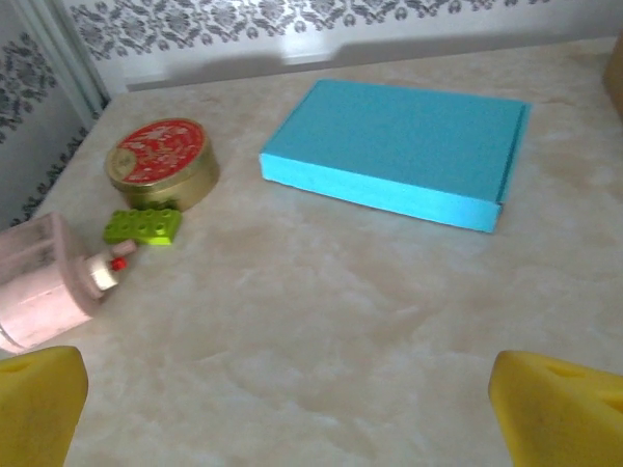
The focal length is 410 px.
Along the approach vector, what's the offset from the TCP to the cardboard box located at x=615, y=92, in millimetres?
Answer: 316 millimetres.
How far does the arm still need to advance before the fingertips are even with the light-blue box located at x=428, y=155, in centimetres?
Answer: 24.2 centimetres.
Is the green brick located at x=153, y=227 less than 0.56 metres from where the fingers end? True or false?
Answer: True.
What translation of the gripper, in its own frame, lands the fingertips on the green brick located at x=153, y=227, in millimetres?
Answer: Left by 113 millimetres, down by 84 millimetres, forward by 236 millimetres.
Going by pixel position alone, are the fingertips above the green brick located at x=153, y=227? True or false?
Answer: False.
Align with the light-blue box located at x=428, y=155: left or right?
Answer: Right.
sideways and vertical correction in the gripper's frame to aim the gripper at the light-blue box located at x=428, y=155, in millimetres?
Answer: Right by 111 millimetres, down by 22 millimetres.
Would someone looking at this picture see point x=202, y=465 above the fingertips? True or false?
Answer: False.
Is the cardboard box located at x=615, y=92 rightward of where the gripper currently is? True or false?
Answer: True.
